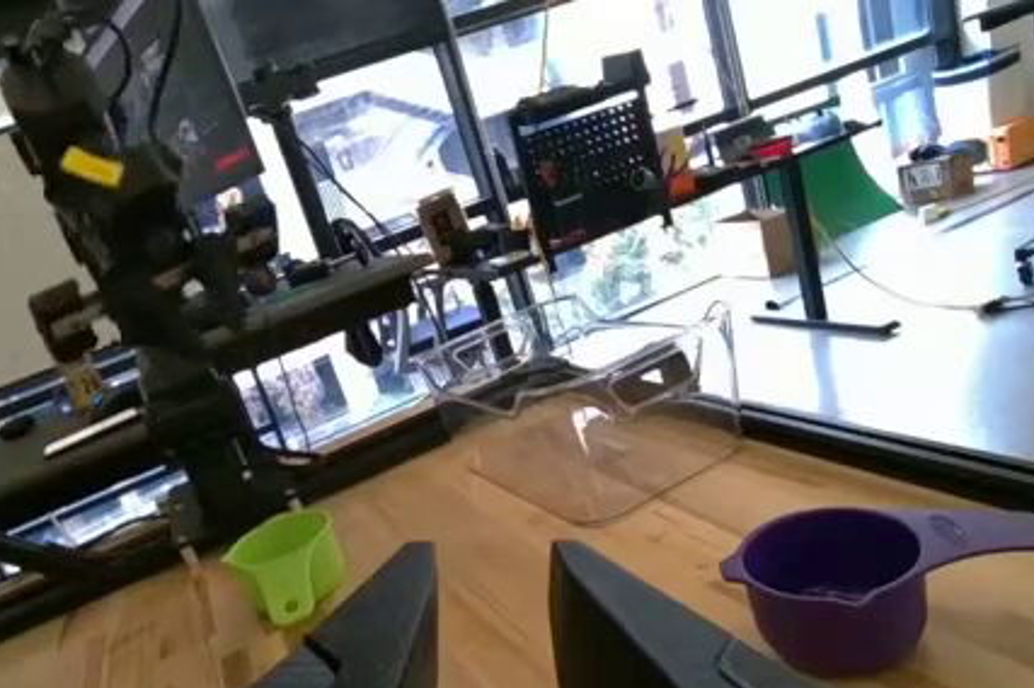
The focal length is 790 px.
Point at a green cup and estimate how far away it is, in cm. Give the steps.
Position in the image: (284, 560)
Edges: (250, 594), (333, 536)
Apparent size = sqrt((333 - 250)**2 + (594 - 536)**2) = 101 px
Real size ~ 7.0 cm
Distance = focal length * real size / apparent size = 790 * 7.0 / 101 = 54.8 cm
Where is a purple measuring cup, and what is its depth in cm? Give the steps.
Position in the image: (834, 565)
Edges: (914, 512), (914, 650)
Apparent size = 650 - 512 = 138 px
Real size ~ 6.0 cm
Distance = focal length * real size / apparent size = 790 * 6.0 / 138 = 34.3 cm
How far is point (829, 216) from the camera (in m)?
3.792
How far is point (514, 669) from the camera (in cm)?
42.0
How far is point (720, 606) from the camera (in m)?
0.412
